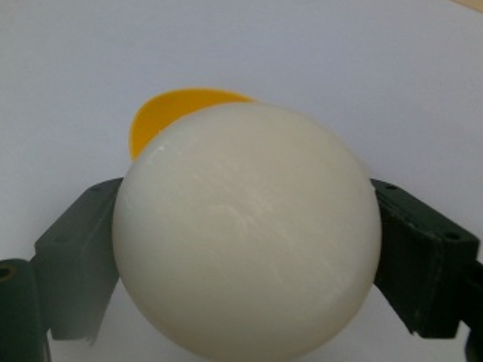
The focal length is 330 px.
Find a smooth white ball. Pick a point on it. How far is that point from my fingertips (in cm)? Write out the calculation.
Where the fingertips would meet: at (236, 197), depth ≈ 11.2 cm
Smooth white ball: at (245, 229), depth ≈ 6.9 cm
Forward = object depth - fingertip depth = 6.9 - 11.2 = -4.3 cm
Right of the fingertips ≈ -0.2 cm
Down from the fingertips ≈ 0.4 cm
Total distance = √(forward² + right² + down²) = √((-4.3)² + (-0.2)² + 0.4²) = 4.3 cm
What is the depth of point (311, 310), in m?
0.066
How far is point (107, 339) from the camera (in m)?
0.178
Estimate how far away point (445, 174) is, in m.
0.199
